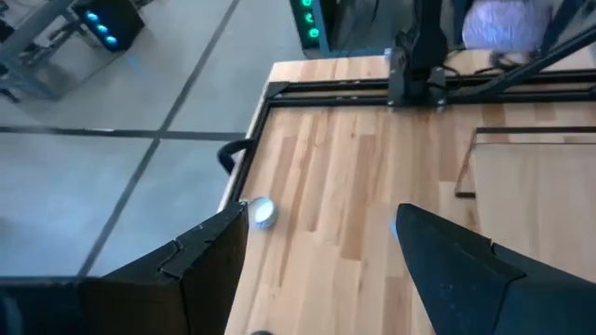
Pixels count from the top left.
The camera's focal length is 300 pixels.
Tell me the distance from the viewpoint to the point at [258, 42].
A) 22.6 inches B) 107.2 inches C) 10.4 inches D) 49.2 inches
B)
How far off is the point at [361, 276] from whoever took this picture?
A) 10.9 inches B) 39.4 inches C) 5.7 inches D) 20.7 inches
D)
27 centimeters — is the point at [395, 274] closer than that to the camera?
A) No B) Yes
A)
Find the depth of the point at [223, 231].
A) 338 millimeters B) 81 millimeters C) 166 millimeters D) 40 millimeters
B)
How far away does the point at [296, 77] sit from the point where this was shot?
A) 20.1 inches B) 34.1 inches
B)
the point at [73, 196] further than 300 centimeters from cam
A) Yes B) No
B)
